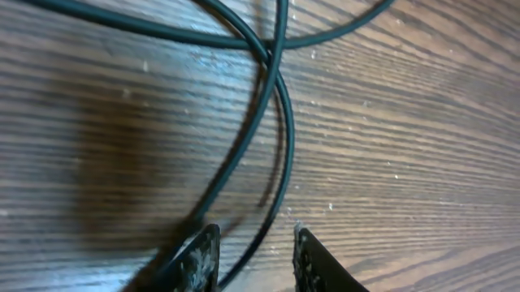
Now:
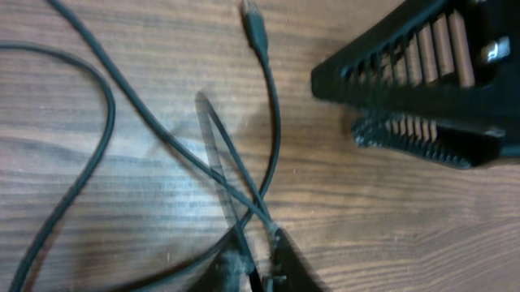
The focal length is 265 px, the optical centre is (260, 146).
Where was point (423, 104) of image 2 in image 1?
moved
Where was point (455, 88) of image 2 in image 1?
moved
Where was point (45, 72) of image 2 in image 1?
out of view
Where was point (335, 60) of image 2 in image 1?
moved
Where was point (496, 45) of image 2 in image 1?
out of view
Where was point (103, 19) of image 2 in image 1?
out of view
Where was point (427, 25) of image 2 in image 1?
out of view
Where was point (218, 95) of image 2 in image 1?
out of view
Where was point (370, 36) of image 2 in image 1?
moved
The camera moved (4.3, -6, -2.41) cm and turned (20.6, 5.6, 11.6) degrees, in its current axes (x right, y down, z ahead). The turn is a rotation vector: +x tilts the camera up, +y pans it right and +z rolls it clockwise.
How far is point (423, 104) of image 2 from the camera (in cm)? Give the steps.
In image 1: it moved, so can't triangulate
Depth by eye ≈ 9.0 cm
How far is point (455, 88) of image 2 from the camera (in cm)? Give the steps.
In image 1: it moved, so can't triangulate
Depth by eye ≈ 8.4 cm
